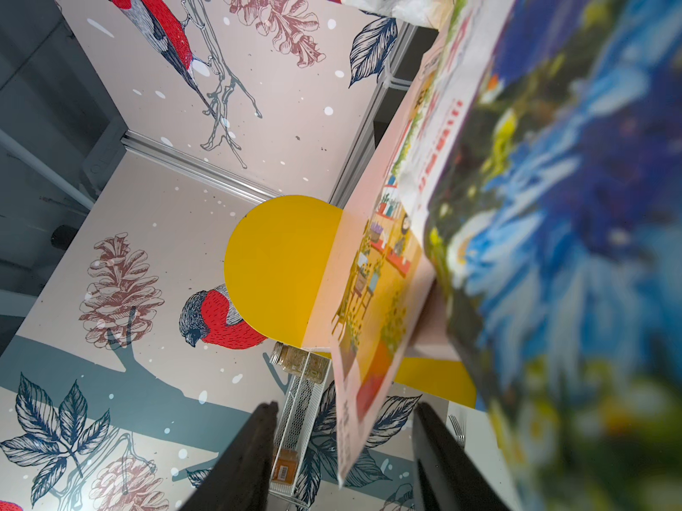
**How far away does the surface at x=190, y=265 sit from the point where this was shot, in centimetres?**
About 69 cm

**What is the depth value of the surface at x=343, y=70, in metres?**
About 0.41 m

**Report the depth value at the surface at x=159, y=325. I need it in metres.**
About 0.65 m

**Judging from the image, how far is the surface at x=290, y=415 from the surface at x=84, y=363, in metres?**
About 0.44 m

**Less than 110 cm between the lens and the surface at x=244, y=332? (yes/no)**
Yes

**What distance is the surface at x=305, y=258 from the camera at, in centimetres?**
About 41 cm

